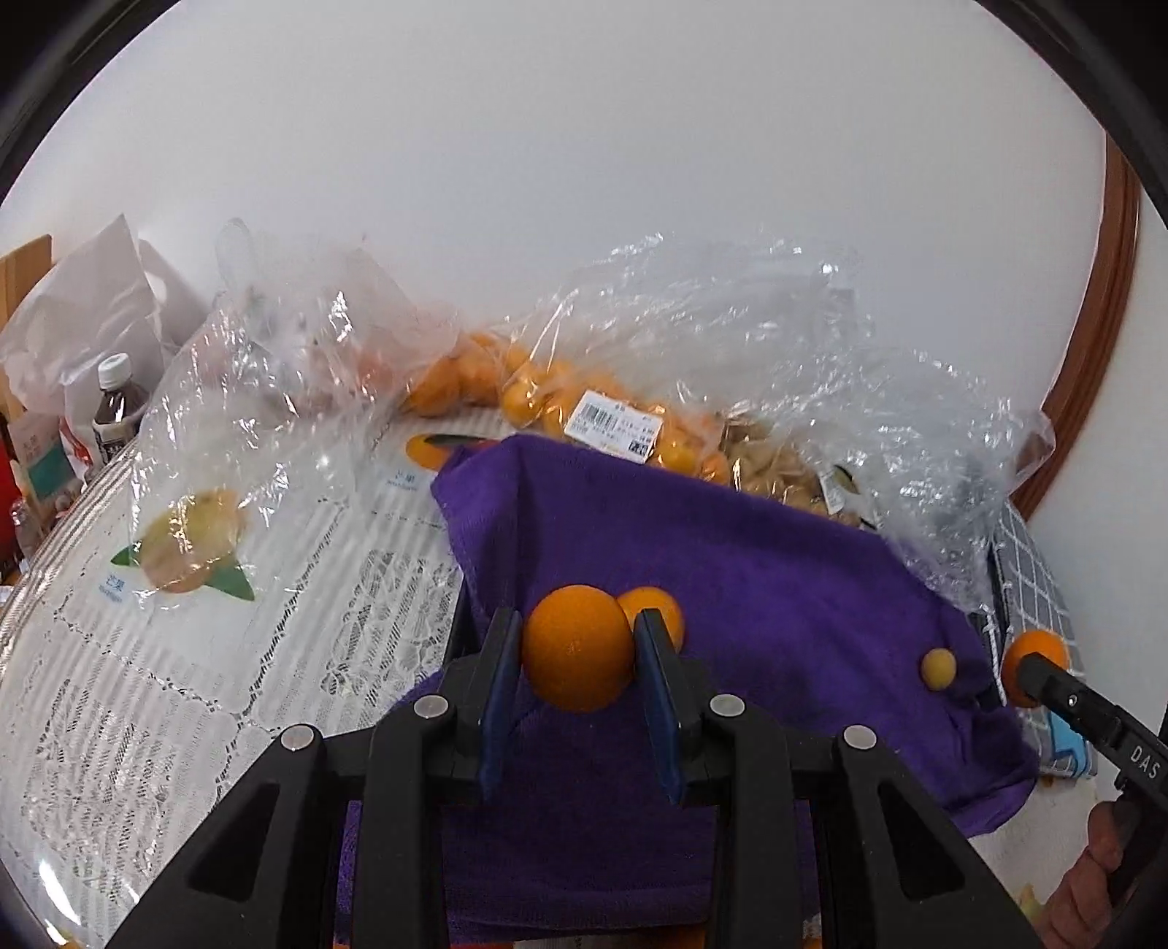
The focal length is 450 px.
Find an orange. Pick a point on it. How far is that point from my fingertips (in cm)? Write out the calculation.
Where the fingertips would meet: at (577, 625), depth: about 13.1 cm
Orange: at (577, 640), depth: about 10.7 cm
Forward = object depth - fingertip depth = 10.7 - 13.1 = -2.4 cm
Right of the fingertips: about 0.0 cm
Down from the fingertips: about -0.2 cm
Total distance = sqrt(forward^2 + right^2 + down^2) = sqrt((-2.4)^2 + 0.0^2 + (-0.2)^2) = 2.4 cm
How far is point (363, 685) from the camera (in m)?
0.144
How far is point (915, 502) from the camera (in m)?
0.285
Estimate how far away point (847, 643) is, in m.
0.220
